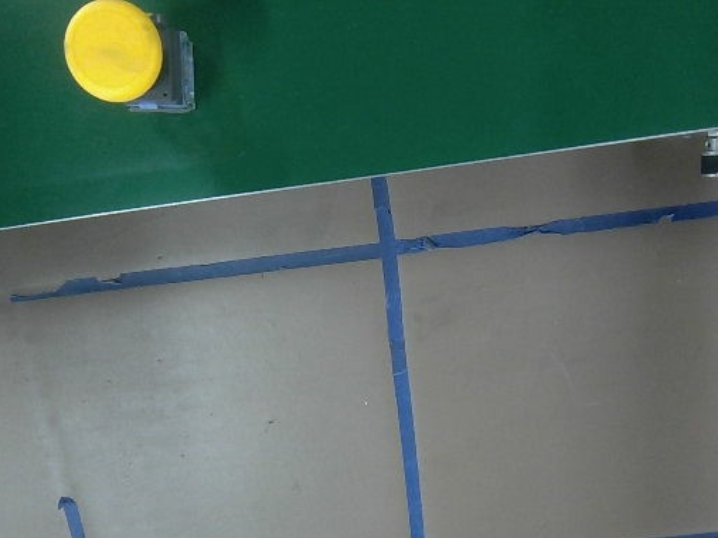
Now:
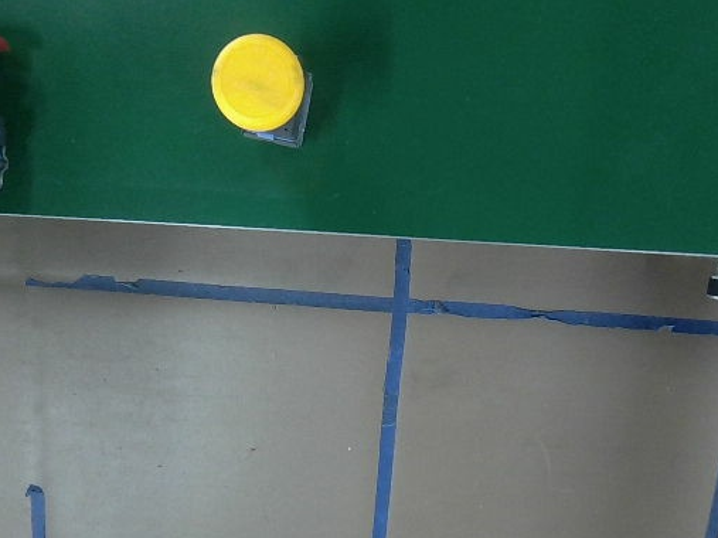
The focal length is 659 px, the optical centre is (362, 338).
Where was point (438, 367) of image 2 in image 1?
[439, 304]
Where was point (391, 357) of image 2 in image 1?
[389, 303]
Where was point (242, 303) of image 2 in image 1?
[229, 278]
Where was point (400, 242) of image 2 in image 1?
[368, 184]
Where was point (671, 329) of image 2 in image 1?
[672, 218]
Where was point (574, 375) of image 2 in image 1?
[579, 286]
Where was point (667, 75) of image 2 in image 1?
out of view
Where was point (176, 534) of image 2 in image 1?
[212, 519]
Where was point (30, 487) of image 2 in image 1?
[61, 500]
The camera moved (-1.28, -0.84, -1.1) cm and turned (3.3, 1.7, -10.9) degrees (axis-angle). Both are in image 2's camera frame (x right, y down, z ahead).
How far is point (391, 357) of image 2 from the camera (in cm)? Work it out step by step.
Match in image 1: (389, 303)
Lens distortion: small
Corrected for the turn = (389, 303) rotated by (-3.3, -1.7, 10.9) degrees = (372, 345)
Disparity in x = 372 - 391 = -19 px
Pixels from centre = 372 - 362 = 10 px
Depth = (focal length * move right - pixels from centre * move ahead) / disparity = (659 * (-1.28) - 10 * (-1.1)) / (-19) = (-843.52 - (-11)) / (-19) = -832.52 / (-19) = 43.8 cm
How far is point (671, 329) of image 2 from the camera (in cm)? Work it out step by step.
Match in image 1: (672, 218)
Lens distortion: small
Corrected for the turn = (672, 218) rotated by (-3.3, -1.7, 10.9) degrees = (660, 316)
Disparity in y = 316 - 329 = -13 px
Pixels from centre = 316 - 338 = -22 px
Depth = (focal length * move down - pixels from centre * move ahead) / disparity = (659 * (-0.84) - (-22) * (-1.1)) / (-13) = (-553.56 - 24.2) / (-13) = -577.76 / (-13) = 44.4 cm
